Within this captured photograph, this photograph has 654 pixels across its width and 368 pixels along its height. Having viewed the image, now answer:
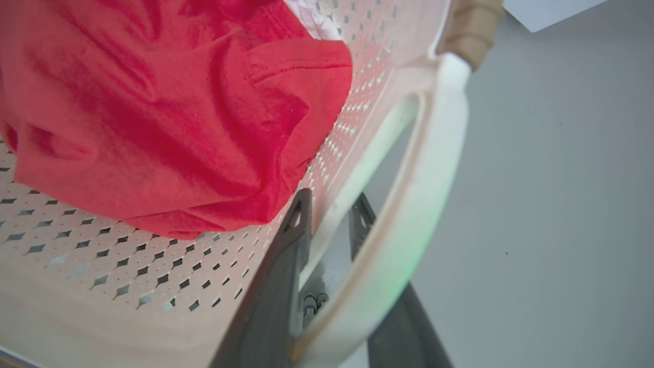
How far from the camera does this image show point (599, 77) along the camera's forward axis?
1.388 ft

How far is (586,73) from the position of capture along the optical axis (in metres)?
0.42

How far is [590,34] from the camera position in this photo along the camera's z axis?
410 mm

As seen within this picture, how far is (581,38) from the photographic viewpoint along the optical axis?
16.17 inches

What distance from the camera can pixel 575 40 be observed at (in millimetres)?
411
